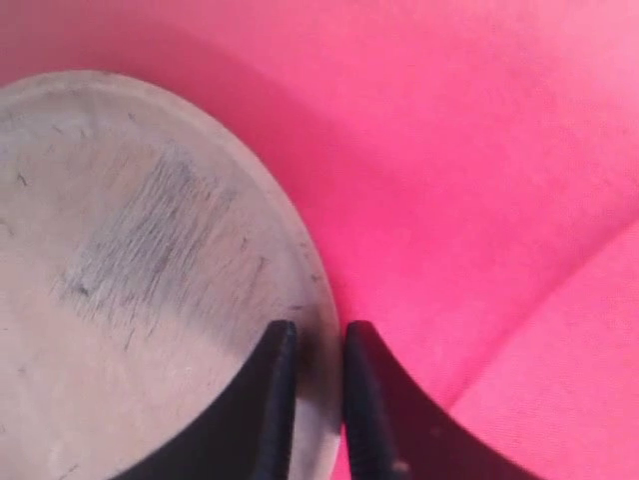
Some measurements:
Question: Tell me which of the plate seen at (x=131, y=281) and pixel (x=437, y=29) is more distant from the lens.
Options: pixel (x=437, y=29) | the plate seen at (x=131, y=281)
Answer: the plate seen at (x=131, y=281)

Question: Give me the direct distance from pixel (x=303, y=237) to the plate seen at (x=131, y=281).
Options: 0.02 m | 0.03 m | 0.07 m | 0.05 m
Answer: 0.05 m

Question: Estimate how far from the lens pixel (x=545, y=459) is.
Options: 0.11 m | 0.21 m | 0.06 m
Answer: 0.11 m

Question: Farther one, pixel (x=280, y=423) or pixel (x=62, y=431)?
Options: pixel (x=280, y=423) | pixel (x=62, y=431)
Answer: pixel (x=62, y=431)

Question: I'd like the distance from the camera to pixel (x=621, y=424).
Options: 0.07 m | 0.11 m
Answer: 0.11 m

Question: How far off is pixel (x=538, y=355) from whoever took this picture?
Options: 0.03 m | 0.01 m | 0.05 m | 0.11 m
Answer: 0.11 m

Question: Please report the distance between the lens and pixel (x=303, y=237).
Options: 0.12 m | 0.18 m
Answer: 0.12 m

Question: Distance, pixel (x=62, y=431) to pixel (x=538, y=355)?
Options: 0.07 m | 0.13 m
Answer: 0.13 m

